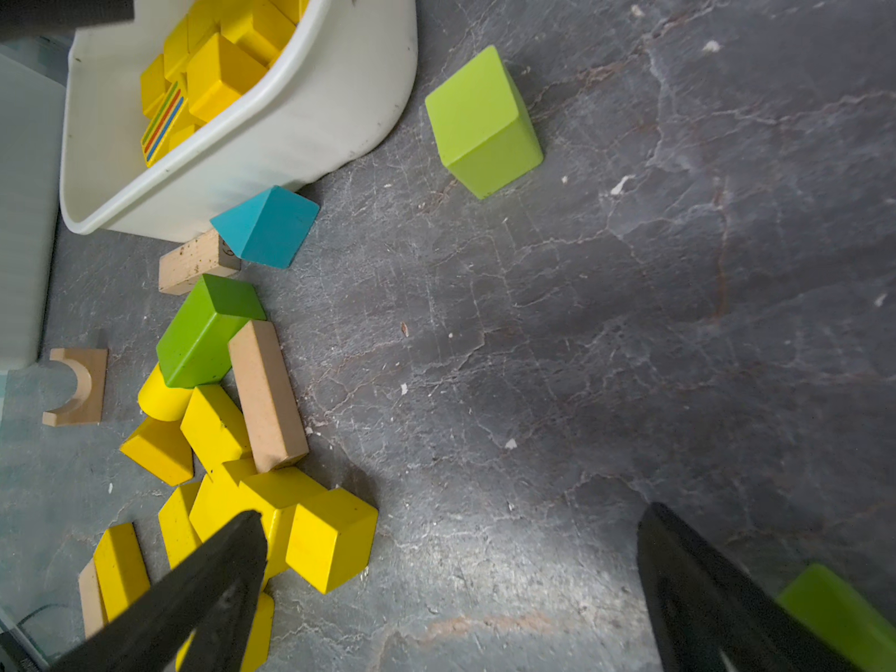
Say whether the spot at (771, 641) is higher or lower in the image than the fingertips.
lower
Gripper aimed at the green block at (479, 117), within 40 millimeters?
no
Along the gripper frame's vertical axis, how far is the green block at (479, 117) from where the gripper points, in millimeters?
up by 89 millimeters
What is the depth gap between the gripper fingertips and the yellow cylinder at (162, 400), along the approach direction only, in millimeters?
119 millimeters
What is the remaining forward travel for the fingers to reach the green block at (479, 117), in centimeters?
8.2 centimeters
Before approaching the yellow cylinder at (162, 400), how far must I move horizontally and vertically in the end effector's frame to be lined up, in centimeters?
left by 17.2 centimeters; down by 5.1 centimeters
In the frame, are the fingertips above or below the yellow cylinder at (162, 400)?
below
